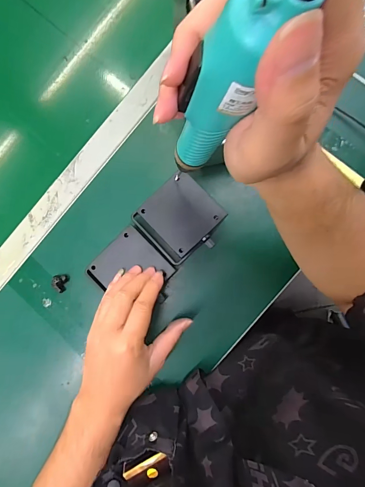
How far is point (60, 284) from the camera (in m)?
0.421
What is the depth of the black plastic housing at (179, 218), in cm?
40.0
